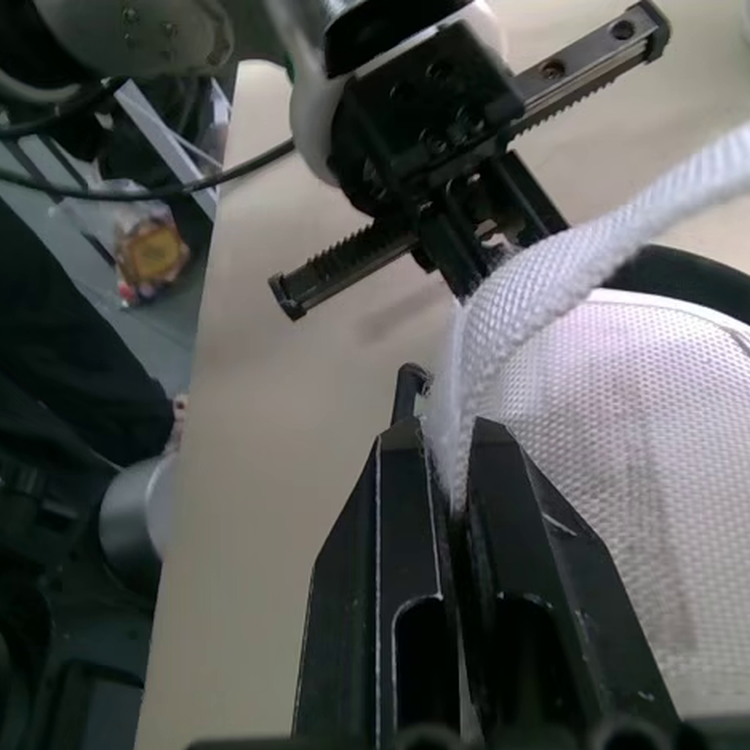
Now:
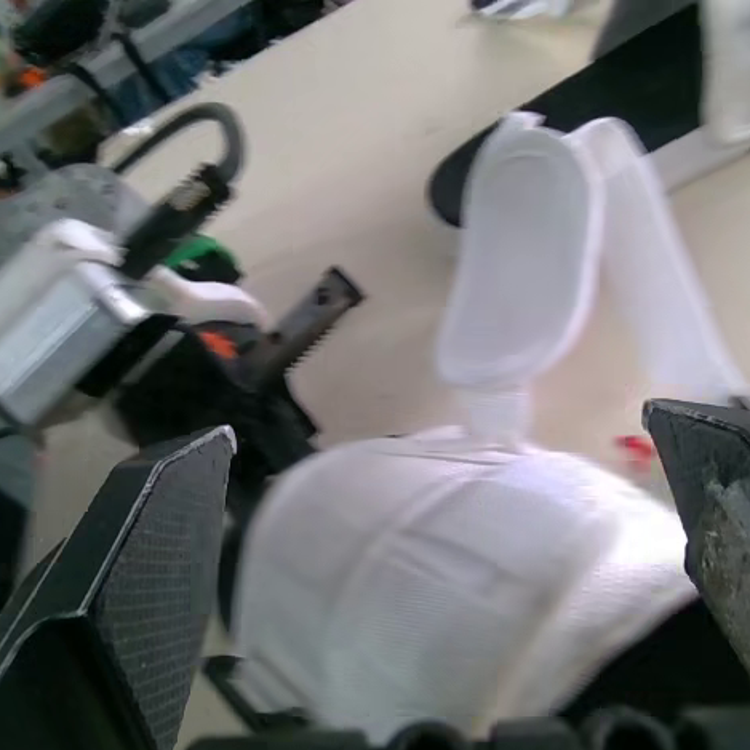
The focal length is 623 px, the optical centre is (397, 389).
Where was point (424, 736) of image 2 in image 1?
on the gripper
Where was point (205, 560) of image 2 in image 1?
on the gripper
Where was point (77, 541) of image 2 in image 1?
on the gripper
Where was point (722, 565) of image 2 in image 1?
on the gripper
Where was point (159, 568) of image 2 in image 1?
on the gripper
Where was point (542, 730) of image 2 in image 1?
on the gripper
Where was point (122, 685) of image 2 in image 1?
on the gripper
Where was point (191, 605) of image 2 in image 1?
on the gripper
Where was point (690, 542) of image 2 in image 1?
on the gripper
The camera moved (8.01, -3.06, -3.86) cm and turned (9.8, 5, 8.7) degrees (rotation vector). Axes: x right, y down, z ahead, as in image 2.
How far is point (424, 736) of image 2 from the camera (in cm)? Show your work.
Match in image 1: it moves with the camera, so can't triangulate
Depth ≈ 5.8 cm
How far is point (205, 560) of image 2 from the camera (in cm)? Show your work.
Match in image 1: it moves with the camera, so can't triangulate
Depth ≈ 8.7 cm
